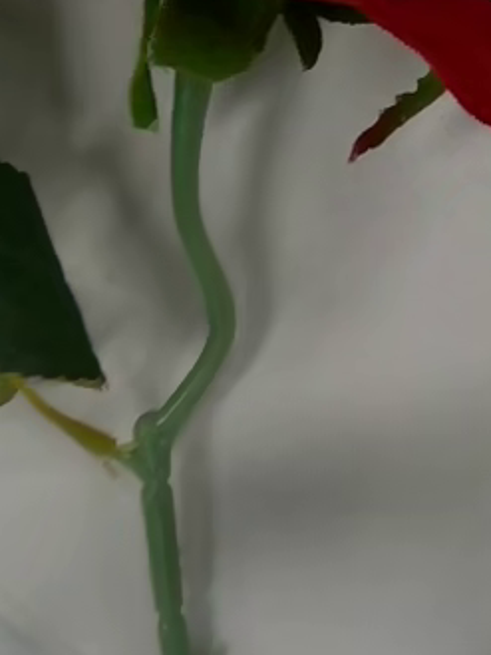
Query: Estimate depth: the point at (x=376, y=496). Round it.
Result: Close to 0.15m.
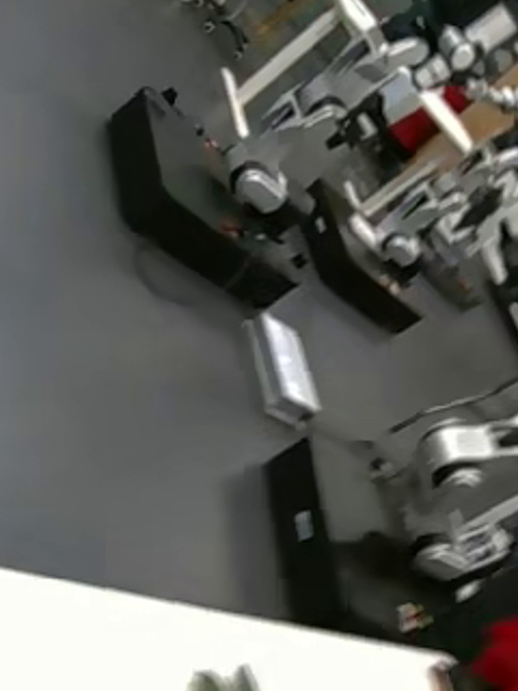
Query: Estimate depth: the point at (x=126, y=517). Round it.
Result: Close to 1.97m.
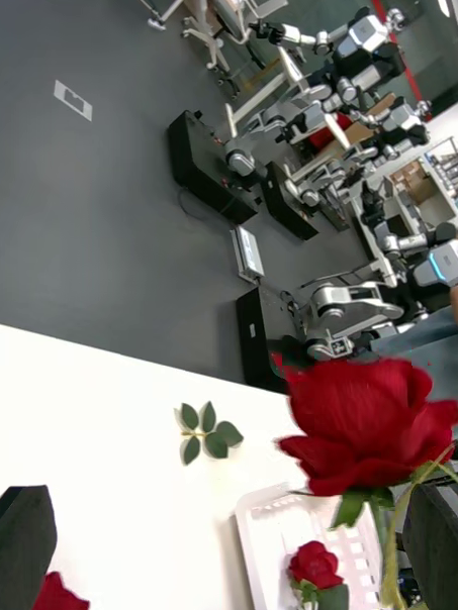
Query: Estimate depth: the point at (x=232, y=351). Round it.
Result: Close to 2.19m.
